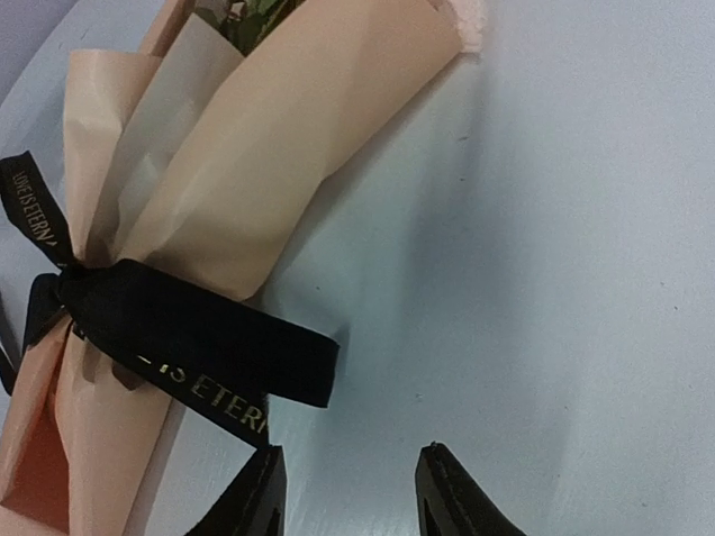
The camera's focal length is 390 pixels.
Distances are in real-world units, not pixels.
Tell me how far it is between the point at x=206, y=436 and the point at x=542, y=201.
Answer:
roughly 0.19 metres
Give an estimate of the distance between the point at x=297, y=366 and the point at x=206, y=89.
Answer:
Roughly 0.11 metres.
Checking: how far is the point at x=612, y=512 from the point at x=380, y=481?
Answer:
Roughly 0.10 metres in a straight line.
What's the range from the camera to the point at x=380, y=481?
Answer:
About 0.14 metres from the camera.
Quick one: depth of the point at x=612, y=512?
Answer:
Around 0.12 metres.
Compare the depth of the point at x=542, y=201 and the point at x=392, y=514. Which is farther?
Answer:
The point at x=542, y=201 is the farther one.
